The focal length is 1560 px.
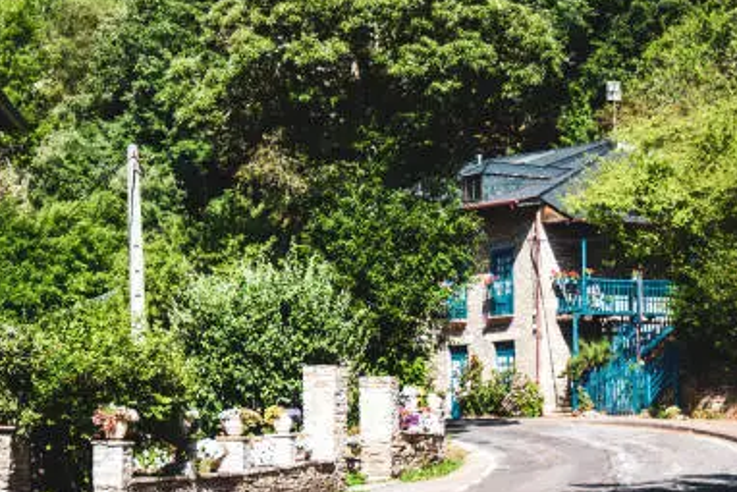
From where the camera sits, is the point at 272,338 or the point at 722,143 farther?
the point at 722,143

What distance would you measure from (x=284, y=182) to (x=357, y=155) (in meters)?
2.16

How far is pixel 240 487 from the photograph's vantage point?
2470 cm

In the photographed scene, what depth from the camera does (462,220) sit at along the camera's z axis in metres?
37.1

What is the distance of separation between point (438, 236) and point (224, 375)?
8.08m

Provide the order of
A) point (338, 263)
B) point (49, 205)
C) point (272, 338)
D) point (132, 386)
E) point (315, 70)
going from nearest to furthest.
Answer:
point (132, 386)
point (272, 338)
point (338, 263)
point (315, 70)
point (49, 205)

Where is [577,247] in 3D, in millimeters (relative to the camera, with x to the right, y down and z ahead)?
(6730, 60, 50585)

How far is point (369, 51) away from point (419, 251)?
855 centimetres

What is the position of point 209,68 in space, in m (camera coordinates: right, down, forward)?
(-4.56, -5.09, 44.49)

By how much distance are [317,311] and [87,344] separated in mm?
8452

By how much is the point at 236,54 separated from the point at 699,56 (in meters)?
19.9

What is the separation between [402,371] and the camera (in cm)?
3524

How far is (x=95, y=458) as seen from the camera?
20.8 metres

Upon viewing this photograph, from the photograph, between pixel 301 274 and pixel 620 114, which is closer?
pixel 301 274

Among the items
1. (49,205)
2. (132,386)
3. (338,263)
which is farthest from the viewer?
(49,205)

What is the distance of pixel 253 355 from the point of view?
98.4 ft

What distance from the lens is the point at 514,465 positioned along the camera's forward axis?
108 feet

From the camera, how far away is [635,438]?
1496 inches

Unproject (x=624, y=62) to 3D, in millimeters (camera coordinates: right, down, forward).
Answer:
(9787, -7028, 60206)

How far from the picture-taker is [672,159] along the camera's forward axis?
4305 centimetres

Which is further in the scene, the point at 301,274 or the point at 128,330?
the point at 301,274

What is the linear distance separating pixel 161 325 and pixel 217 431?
144 inches

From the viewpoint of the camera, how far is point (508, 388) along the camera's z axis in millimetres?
49535
